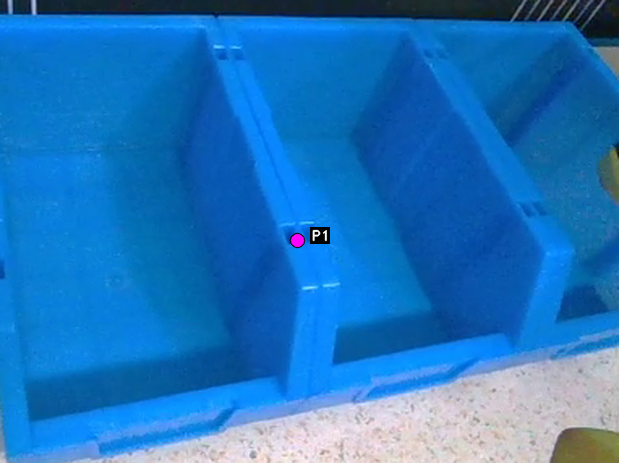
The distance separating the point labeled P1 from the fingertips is 23 centimetres.
